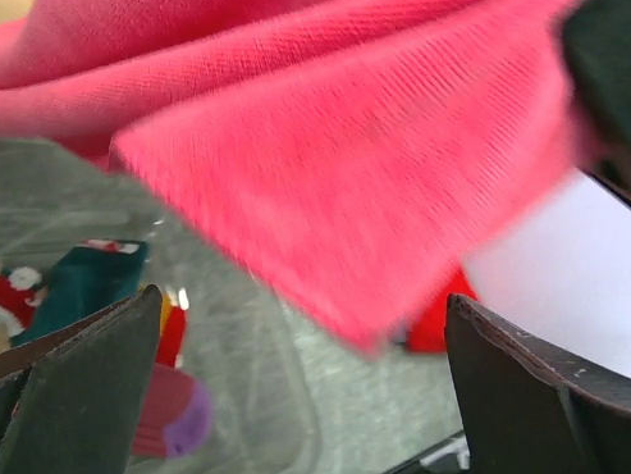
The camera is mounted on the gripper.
(1) how far away is pixel (x=63, y=237) from the camera in this shot
[A] 16.8 inches [B] 7.2 inches [C] 11.0 inches
Solution: [A]
(2) how far away is pixel (x=278, y=174) from the camera in this shot
[A] 7.9 inches [B] 2.6 inches [C] 4.5 inches
Solution: [C]
(3) how far away is pixel (x=575, y=98) from the camera in this shot
[A] 3.1 inches [B] 4.8 inches
Solution: [B]
